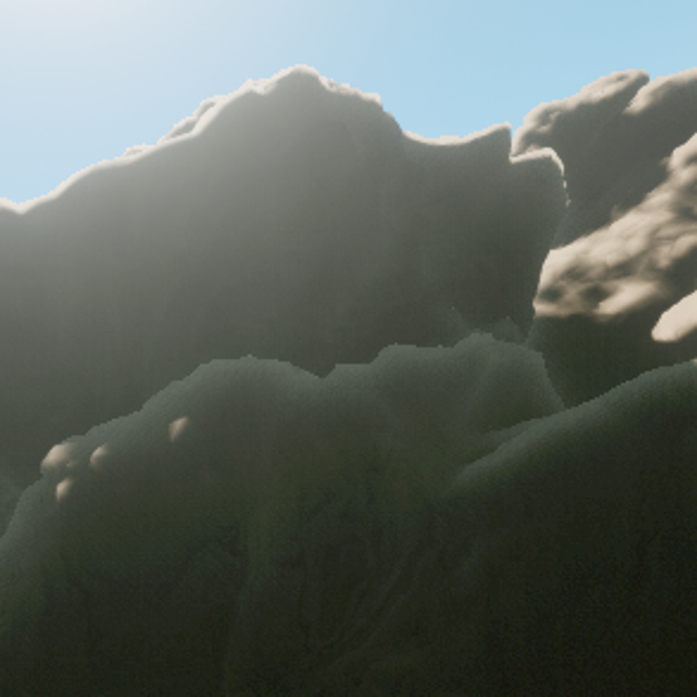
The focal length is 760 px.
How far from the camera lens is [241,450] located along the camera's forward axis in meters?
25.0

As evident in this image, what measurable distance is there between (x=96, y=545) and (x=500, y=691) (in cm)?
1297

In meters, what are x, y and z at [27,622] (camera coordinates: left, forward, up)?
(9.89, 22.10, -8.40)

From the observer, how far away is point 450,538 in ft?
85.6

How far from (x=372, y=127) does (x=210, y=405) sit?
31065mm

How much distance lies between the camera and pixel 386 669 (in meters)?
23.4

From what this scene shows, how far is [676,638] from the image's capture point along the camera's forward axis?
854 inches

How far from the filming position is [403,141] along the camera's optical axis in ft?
174

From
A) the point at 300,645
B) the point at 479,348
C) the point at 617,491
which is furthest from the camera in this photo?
the point at 479,348

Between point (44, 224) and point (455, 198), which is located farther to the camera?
point (455, 198)

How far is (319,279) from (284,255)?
8.18ft

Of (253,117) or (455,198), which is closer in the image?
(253,117)

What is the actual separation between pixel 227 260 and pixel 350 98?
16.0 metres

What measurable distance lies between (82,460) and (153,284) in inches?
768

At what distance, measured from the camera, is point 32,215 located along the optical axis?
45.8 m

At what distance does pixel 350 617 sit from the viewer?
23163 mm

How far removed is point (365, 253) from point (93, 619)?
99.3 feet

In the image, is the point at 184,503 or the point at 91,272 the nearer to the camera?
the point at 184,503

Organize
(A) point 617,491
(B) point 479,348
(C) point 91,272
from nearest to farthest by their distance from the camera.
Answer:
(A) point 617,491, (B) point 479,348, (C) point 91,272

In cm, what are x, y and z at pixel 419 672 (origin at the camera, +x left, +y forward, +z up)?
(-217, 2315, -1011)

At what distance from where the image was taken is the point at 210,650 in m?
23.8

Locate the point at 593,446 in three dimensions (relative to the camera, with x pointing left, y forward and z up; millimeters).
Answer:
(-7608, 24338, -3138)

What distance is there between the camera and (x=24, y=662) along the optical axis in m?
21.5
